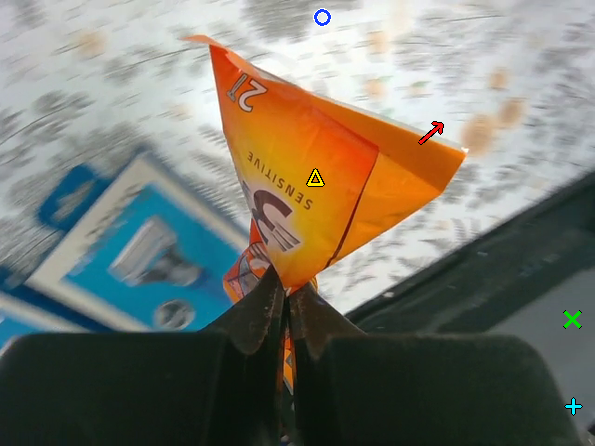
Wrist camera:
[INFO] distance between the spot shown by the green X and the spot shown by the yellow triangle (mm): 596
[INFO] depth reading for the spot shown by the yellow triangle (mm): 99
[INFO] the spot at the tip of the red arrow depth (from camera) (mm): 332
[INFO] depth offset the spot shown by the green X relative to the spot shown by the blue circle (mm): 249
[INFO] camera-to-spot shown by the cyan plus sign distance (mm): 610
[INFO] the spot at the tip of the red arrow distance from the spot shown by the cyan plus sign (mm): 593
